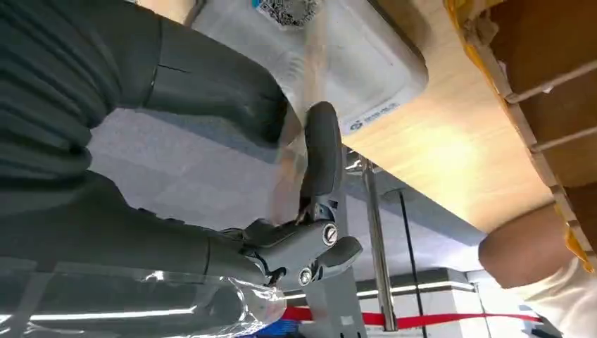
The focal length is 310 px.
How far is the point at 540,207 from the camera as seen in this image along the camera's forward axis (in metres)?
0.449

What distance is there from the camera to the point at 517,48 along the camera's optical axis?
11.7 cm

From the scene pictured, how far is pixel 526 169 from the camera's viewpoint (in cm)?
33.7

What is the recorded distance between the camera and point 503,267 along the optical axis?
19.73 inches

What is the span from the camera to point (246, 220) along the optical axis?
2656mm

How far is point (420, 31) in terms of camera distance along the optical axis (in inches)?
7.09

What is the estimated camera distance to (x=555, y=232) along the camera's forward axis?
0.435 metres

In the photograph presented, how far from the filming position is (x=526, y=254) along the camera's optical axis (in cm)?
46.6

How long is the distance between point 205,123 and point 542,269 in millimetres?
1379

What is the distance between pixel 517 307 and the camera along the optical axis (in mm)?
4804

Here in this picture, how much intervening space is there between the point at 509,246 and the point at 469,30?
0.505 metres

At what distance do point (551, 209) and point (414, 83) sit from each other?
1.341 ft

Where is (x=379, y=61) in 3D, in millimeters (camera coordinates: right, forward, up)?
(43, 162, 59)

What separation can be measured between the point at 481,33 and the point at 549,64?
28 mm

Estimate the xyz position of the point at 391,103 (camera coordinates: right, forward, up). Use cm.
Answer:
(5.9, 19.3, 4.3)

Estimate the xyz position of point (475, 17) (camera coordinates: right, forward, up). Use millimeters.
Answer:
(61, 104, 53)
